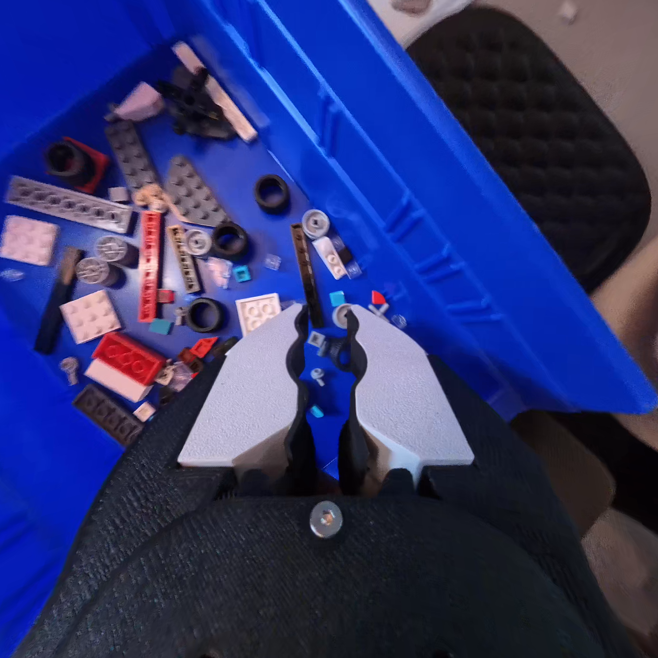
Of the blue bin at x=410, y=200 and the spot at pixel x=435, y=48, the one sitting further away is the spot at pixel x=435, y=48.
The spot at pixel x=26, y=534 lies at roughly 0.111m from the camera.
The spot at pixel x=435, y=48 and the blue bin at x=410, y=200 are 0.135m apart.
